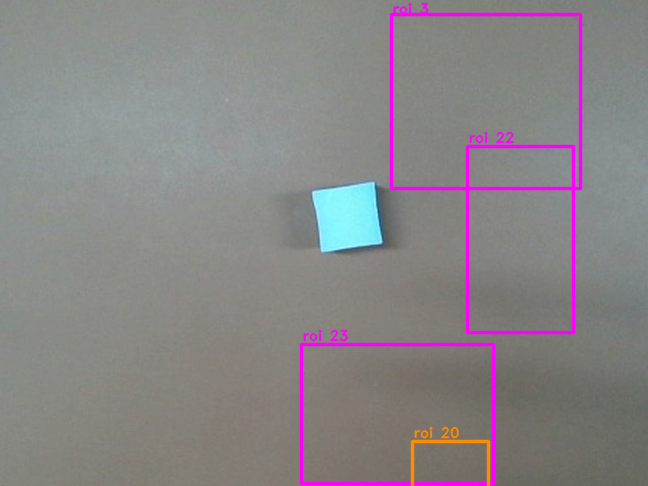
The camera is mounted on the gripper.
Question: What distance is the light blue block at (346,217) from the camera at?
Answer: 549mm.

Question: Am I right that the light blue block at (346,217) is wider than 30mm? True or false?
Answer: True.

